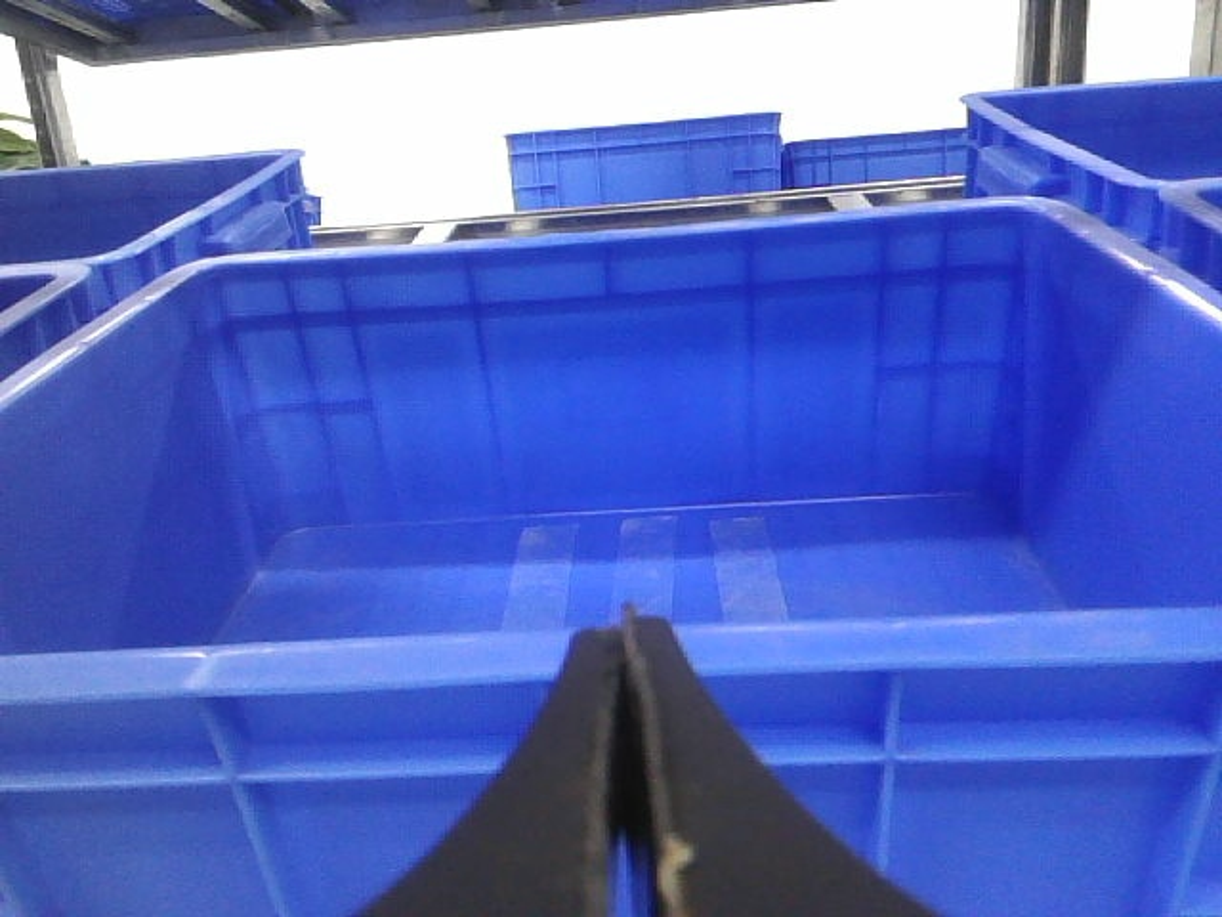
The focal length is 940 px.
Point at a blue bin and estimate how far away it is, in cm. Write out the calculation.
Pixel: (701, 157)
Opposite edges: (511, 173), (779, 150)
Size in the image = sqrt((779 - 511)^2 + (173 - 150)^2) = 269 px
Physical size: about 42.8 cm
Distance = focal length * physical size / size in the image = 940 * 42.8 / 269 = 149.6 cm
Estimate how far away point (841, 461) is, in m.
0.514
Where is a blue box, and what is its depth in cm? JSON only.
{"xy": [923, 153], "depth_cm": 182.5}
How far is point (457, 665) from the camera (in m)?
0.190
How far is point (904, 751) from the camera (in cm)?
19.5
